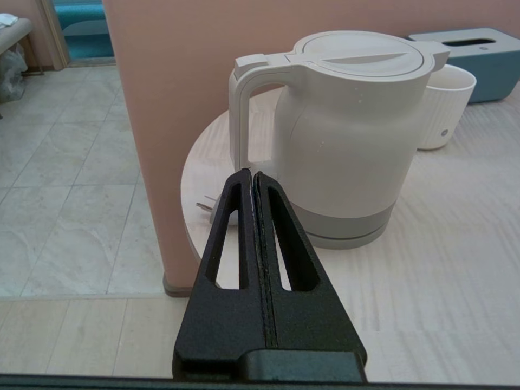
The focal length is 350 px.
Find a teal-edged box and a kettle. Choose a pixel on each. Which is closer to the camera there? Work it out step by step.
Teal-edged box: pixel (488, 53), depth ≈ 55.9 cm
Kettle: pixel (353, 73), depth ≈ 28.9 cm
Depths: 28.9 < 55.9
Closer to the camera: kettle
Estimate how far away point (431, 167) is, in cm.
49.9
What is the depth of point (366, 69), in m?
0.297
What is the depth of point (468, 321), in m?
0.319
